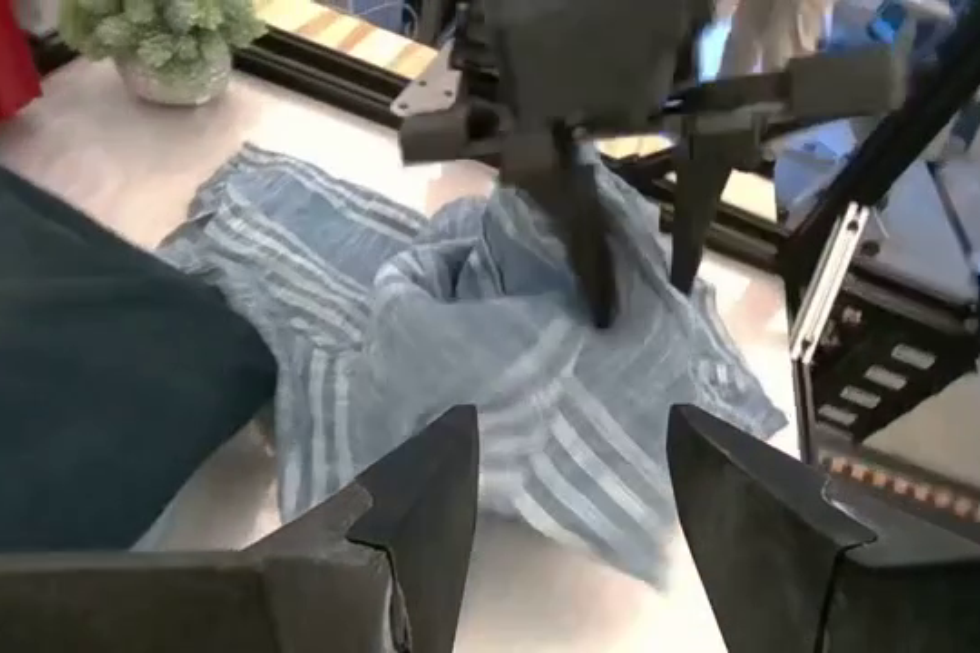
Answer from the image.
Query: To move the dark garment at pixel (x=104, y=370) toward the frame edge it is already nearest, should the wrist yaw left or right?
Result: Right
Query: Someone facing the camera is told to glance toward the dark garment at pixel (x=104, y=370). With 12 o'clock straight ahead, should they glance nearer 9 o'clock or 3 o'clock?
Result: 3 o'clock
